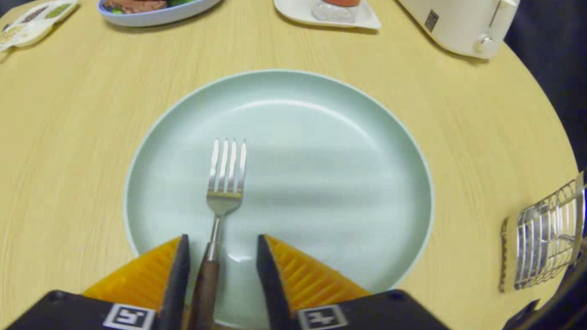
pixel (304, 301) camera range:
9 cm
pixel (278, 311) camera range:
9 cm
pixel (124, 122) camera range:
20 cm
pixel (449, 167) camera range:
23 cm
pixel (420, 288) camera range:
17 cm
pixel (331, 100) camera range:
22 cm
